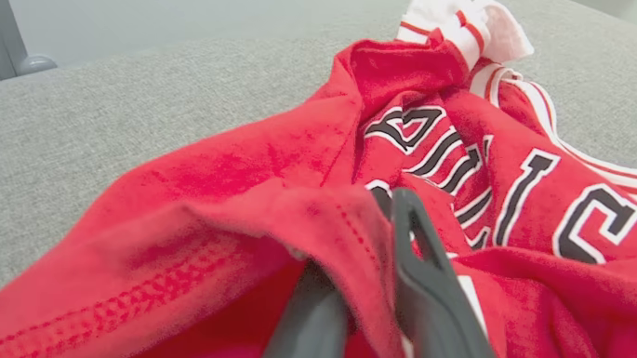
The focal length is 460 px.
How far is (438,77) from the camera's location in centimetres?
22.7

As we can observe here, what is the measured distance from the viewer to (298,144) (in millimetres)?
174

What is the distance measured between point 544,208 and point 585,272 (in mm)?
41

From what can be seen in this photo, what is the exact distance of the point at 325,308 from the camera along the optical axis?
2.99 inches

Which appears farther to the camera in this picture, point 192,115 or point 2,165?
point 192,115

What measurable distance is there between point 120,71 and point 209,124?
0.290 feet

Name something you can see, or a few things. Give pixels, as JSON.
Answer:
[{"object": "garment", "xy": [215, 232]}]

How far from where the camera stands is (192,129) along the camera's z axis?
0.810ft

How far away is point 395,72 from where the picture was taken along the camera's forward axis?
0.748 ft

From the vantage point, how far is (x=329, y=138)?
18.4 centimetres

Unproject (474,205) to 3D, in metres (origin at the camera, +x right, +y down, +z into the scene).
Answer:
(0.064, 0.011, 0.180)

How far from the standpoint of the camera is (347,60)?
219mm

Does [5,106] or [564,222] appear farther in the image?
[5,106]

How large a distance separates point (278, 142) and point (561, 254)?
10.6 cm

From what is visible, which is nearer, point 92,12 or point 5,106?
point 5,106

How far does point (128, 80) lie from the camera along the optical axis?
28.9 cm

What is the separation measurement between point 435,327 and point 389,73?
0.578 ft

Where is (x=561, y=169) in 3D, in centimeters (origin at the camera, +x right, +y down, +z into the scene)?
(9.6, -0.4, 17.2)
